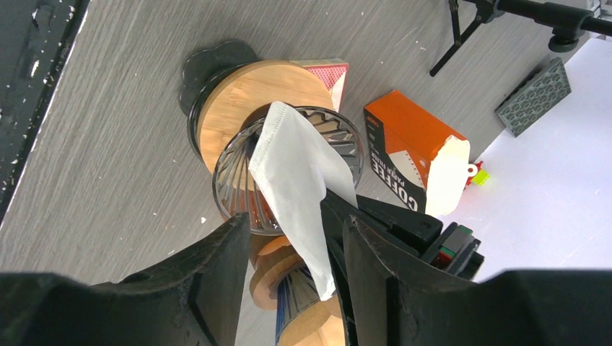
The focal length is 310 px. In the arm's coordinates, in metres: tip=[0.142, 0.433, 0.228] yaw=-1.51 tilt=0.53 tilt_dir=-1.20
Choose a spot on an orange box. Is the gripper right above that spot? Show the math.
Orange box: pixel (419, 151)
Spot straight below the gripper: (259, 164)
Offset right in the picture: about 0.210 m
Offset up in the picture: about -0.100 m (measured parallel to the ground, though from here the point appears above the landing spot)
Picture right, in the arm's axes = (cos(yaw), sin(yaw)) = (cos(-1.51), sin(-1.51)) = (0.061, -0.998)
Picture up, in the arm's axes = (-sin(yaw), cos(yaw)) = (0.998, 0.061)
Move = offset right * picture right + offset up * picture up = 0.210 * (0.061, -0.998) + (-0.100) * (0.998, 0.061) = (-0.087, -0.216) m
Goal = tip + move = (0.142, 0.433) + (-0.087, -0.216) = (0.055, 0.217) m
Distance to move = sqrt((-0.087)^2 + (-0.216)^2) = 0.233 m
Lined up (within 0.02 m)? 0.233 >= 0.02, so no
